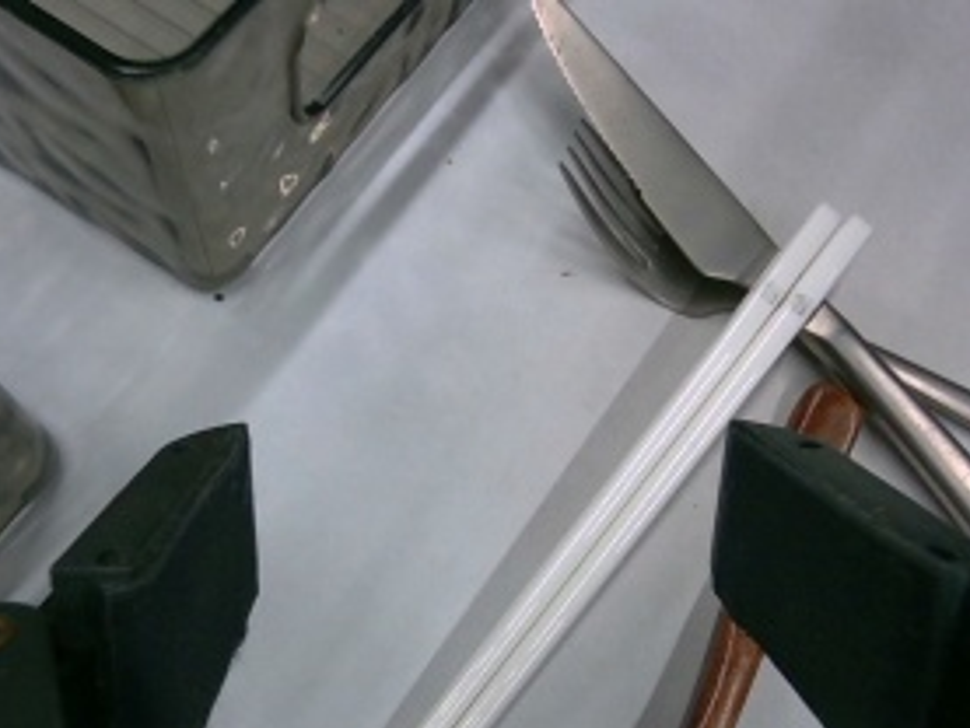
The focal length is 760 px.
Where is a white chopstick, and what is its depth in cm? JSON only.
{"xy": [807, 271], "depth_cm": 18.6}
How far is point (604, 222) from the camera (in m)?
0.199
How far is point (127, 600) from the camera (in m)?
0.064
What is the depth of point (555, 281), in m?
0.201
